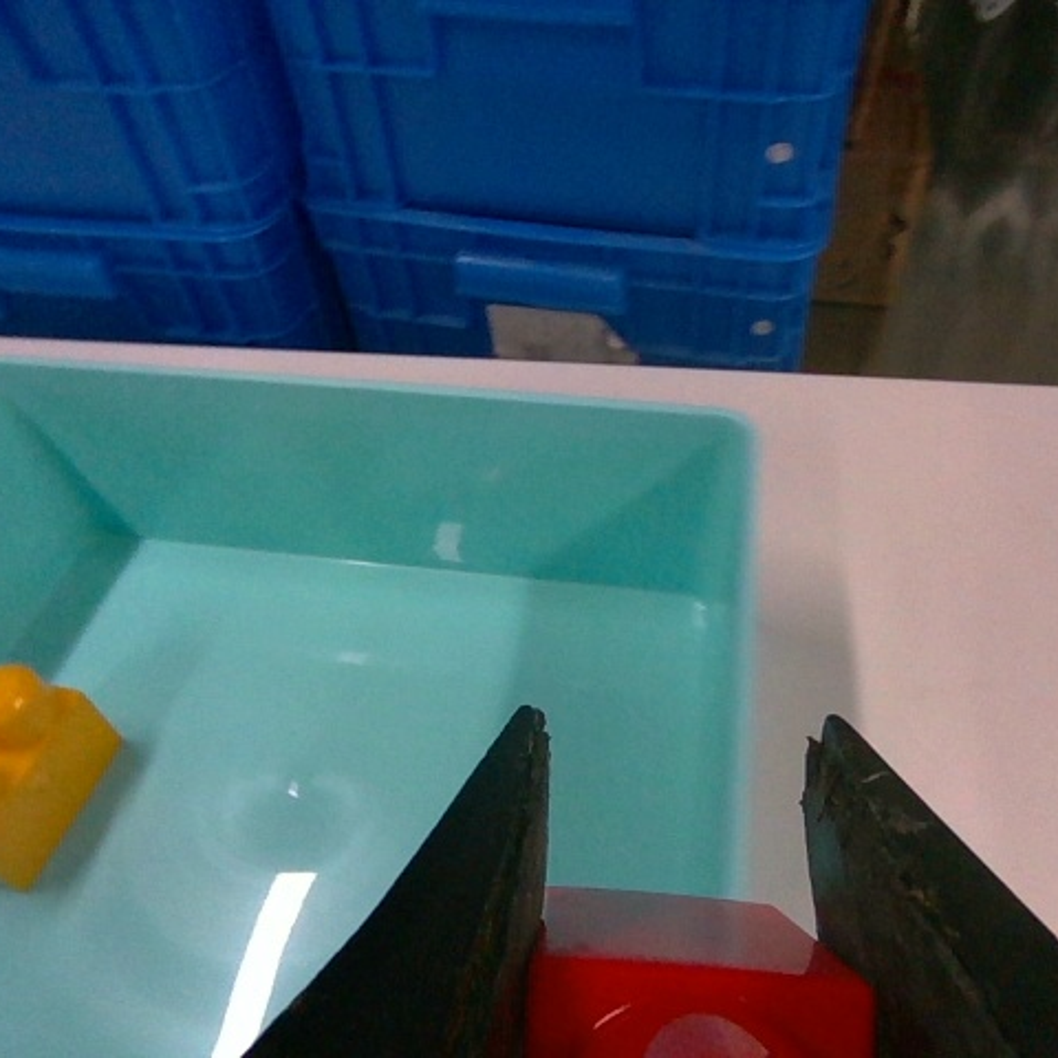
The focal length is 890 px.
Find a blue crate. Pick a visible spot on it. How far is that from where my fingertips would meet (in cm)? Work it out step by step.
Where the fingertips would meet: pixel (662, 750), depth ≈ 10.1 cm
Blue crate: pixel (686, 120), depth ≈ 45.7 cm
Forward = object depth − fingertip depth = 45.7 − 10.1 = 35.6 cm
Right of the fingertips ≈ 4.5 cm
Down from the fingertips ≈ -24.6 cm
Total distance = √(forward² + right² + down²) = √(35.6² + 4.5² + (-24.6)²) = 43.5 cm
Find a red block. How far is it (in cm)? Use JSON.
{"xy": [642, 975], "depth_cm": 7.3}
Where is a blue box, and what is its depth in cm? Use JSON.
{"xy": [691, 303], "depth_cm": 53.1}
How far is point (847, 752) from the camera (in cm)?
8.9
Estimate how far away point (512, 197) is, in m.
0.512
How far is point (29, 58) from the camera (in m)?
0.461
